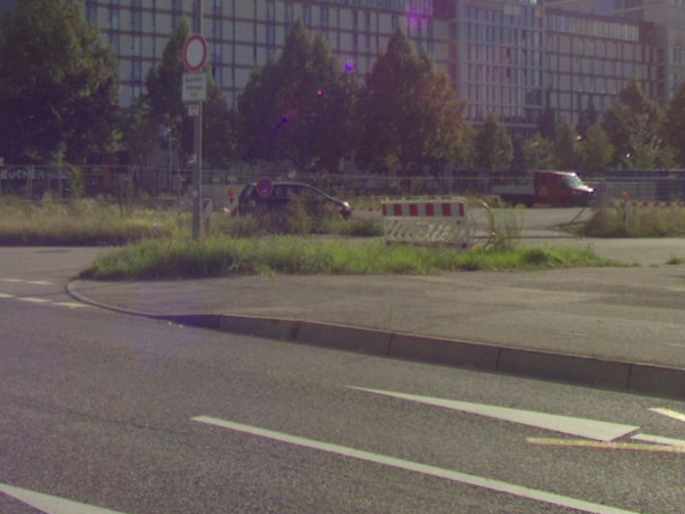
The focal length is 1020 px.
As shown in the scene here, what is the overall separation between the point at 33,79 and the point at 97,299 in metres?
48.4

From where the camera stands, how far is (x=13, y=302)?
12.2 metres

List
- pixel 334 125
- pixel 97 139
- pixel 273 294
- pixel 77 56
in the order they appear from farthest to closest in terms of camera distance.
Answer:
1. pixel 334 125
2. pixel 97 139
3. pixel 77 56
4. pixel 273 294

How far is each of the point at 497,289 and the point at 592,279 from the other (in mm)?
3531

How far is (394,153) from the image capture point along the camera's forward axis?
3125 inches

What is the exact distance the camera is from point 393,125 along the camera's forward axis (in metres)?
77.4

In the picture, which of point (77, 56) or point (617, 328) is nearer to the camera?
point (617, 328)

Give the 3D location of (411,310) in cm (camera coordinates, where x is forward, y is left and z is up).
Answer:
(1064, -67, -51)

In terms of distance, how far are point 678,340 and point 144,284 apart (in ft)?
27.6

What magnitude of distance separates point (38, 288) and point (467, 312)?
7133mm

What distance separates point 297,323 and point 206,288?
4592mm

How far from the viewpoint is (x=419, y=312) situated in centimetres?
1036

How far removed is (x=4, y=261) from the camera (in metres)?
21.2

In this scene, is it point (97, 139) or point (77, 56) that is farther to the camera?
point (97, 139)

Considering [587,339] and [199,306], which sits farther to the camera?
[199,306]

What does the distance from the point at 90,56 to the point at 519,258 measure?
155 ft

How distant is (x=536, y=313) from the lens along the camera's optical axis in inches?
412

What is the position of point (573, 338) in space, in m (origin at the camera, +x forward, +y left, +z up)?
(8.69, -1.83, -0.62)

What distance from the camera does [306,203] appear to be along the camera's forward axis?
34.1 m

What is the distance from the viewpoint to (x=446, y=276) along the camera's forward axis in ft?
54.0

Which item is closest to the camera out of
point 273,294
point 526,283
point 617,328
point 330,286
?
point 617,328

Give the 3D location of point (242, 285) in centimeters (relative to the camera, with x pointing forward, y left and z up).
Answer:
(1377, 137, -37)

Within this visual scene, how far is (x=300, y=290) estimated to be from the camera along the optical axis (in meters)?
13.0
